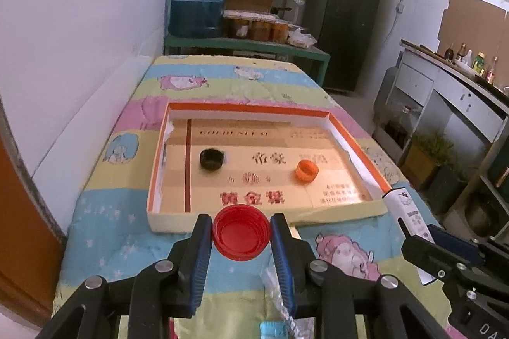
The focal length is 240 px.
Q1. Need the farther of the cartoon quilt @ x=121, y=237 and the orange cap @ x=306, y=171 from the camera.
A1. I think the orange cap.

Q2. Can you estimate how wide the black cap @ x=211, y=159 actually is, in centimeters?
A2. I'd estimate 3.3 cm.

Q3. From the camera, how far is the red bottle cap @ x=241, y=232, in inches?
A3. Approximately 4.9 in.

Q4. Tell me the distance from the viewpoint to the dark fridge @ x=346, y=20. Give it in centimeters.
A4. Somewhere near 174.5 cm.

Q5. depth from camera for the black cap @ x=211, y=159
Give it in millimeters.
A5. I'd estimate 298 mm.

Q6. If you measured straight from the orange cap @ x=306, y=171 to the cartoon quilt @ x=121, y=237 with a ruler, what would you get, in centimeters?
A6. Close to 24.4 cm.

